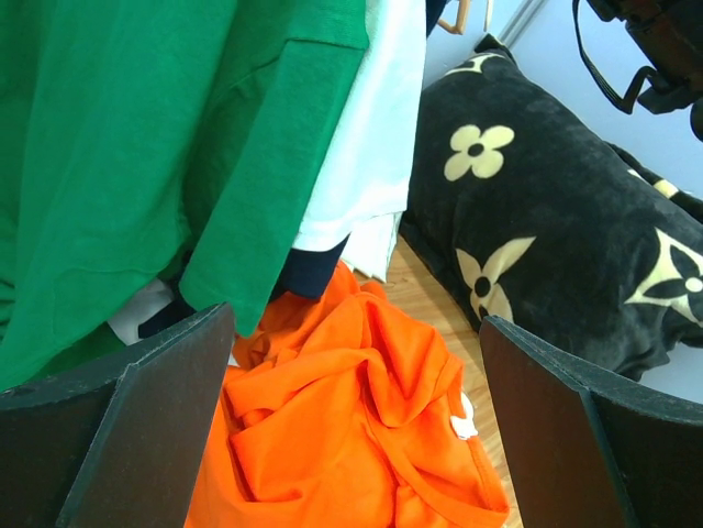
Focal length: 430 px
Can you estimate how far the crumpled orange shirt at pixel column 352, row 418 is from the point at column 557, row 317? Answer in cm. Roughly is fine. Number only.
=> 38
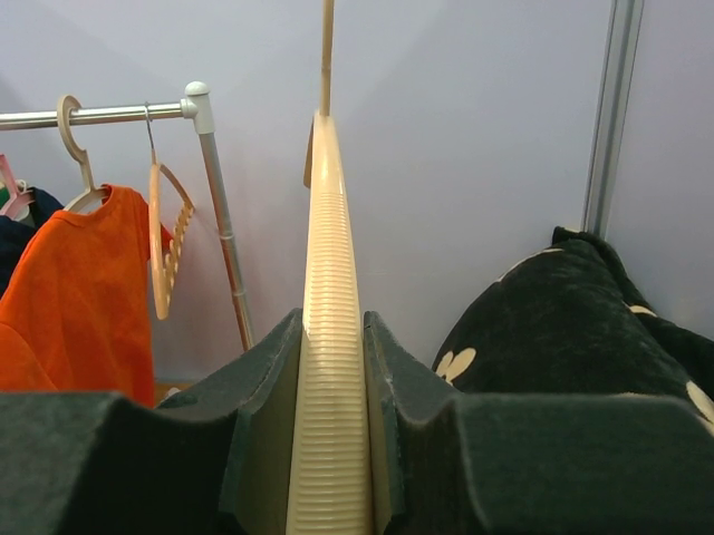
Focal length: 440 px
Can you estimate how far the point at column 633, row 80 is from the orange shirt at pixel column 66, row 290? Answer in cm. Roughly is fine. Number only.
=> 75
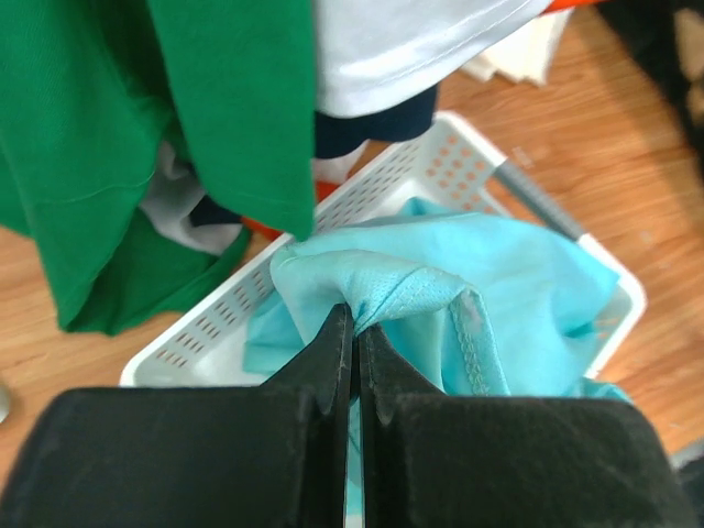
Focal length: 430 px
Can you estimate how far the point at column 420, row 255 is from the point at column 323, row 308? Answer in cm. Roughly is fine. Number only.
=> 12
